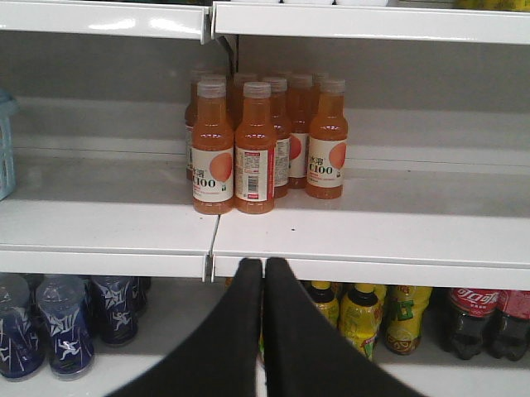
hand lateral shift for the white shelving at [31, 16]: Left by 0.23 m.
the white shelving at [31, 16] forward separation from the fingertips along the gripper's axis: 0.35 m.
